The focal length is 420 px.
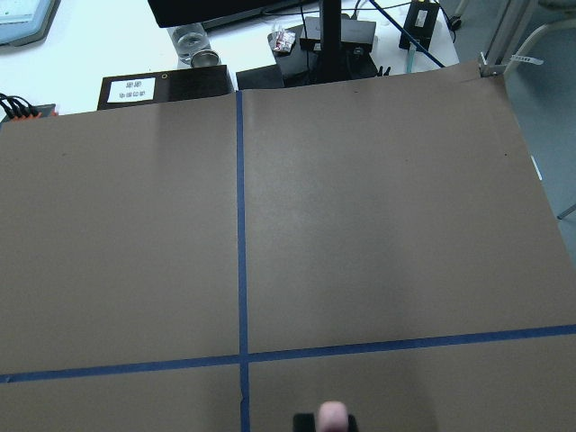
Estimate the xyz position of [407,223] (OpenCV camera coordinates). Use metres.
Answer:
(0.154, 0.012, 0.543)

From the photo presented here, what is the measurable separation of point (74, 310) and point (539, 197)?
0.618m

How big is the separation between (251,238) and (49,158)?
1.154 feet

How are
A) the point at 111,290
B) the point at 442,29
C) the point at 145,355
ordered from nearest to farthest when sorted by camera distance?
the point at 145,355, the point at 111,290, the point at 442,29

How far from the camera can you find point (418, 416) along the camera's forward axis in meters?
0.446

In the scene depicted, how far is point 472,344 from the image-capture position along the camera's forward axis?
0.473 metres

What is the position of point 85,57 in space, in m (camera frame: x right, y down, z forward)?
(-0.435, -0.336, 0.886)

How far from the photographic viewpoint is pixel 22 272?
56.0 cm

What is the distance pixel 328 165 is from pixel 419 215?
0.469 ft

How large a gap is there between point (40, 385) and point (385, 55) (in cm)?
78.0

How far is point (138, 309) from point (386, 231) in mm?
331

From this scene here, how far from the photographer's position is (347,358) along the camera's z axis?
1.567 feet

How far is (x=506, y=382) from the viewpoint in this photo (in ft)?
1.485

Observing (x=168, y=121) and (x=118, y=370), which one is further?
(x=168, y=121)

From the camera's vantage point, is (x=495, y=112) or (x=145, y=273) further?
(x=495, y=112)

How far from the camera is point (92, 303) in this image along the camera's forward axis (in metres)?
0.532

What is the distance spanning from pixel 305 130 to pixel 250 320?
0.290m

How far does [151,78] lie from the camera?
0.745m

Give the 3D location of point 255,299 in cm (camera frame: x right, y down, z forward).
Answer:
(-4.2, 10.5, 51.7)

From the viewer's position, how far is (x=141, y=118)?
2.166 ft

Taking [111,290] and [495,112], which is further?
[495,112]

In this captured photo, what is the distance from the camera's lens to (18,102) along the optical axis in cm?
78.3

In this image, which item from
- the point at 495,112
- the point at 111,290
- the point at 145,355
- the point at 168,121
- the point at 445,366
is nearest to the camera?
the point at 445,366
